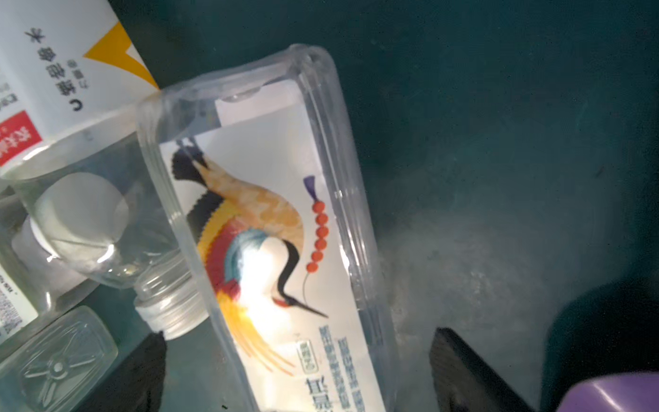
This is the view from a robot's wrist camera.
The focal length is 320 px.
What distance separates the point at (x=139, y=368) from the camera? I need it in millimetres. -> approx. 81 mm
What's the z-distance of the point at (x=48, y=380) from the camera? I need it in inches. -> approx. 6.7 in
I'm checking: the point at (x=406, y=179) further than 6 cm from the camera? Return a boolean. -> true
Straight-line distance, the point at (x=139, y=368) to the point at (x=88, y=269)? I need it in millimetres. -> approx. 58 mm
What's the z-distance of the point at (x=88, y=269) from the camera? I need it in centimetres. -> approx. 11.6 cm
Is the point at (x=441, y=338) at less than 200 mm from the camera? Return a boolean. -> true
